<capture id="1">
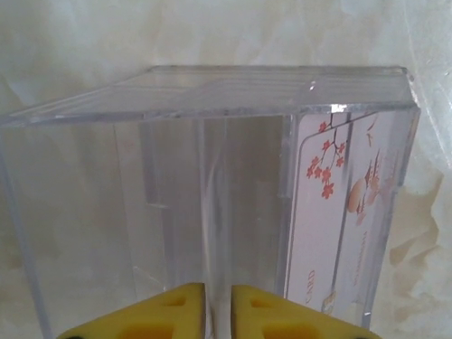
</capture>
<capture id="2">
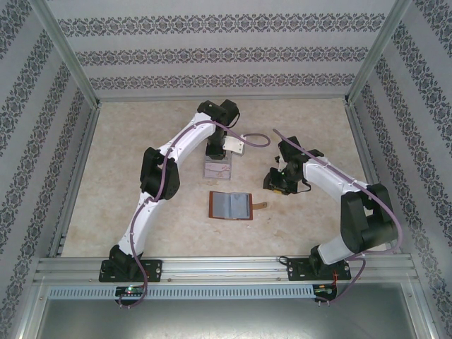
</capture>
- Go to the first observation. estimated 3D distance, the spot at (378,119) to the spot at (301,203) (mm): 43
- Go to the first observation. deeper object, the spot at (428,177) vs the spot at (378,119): spot at (428,177)
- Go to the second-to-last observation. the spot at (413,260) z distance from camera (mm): 161
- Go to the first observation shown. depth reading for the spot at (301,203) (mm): 100
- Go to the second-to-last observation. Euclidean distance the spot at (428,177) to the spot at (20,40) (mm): 166
